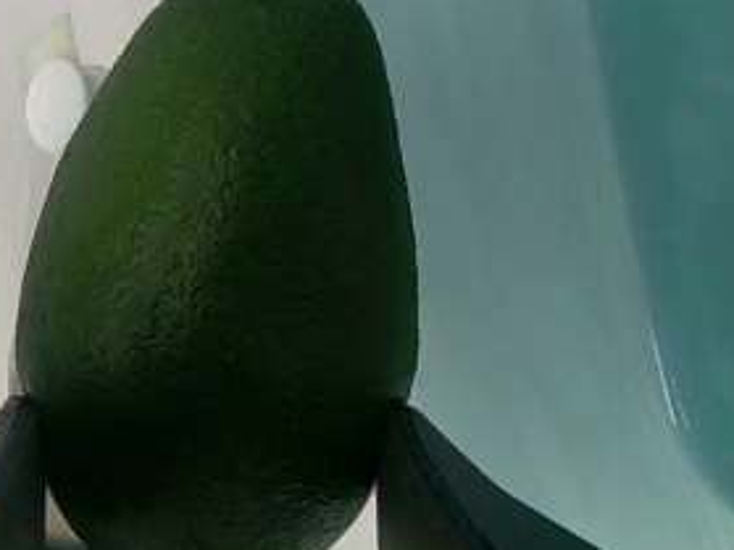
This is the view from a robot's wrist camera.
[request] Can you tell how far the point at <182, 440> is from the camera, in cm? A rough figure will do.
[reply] 12 centimeters
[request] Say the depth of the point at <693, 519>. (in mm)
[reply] 272 millimeters
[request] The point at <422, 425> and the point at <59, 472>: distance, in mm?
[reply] 48 millimeters
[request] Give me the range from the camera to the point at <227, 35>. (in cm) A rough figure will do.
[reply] 12 centimeters
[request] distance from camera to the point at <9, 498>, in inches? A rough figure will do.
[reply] 4 inches
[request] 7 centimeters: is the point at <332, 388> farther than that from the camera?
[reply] Yes
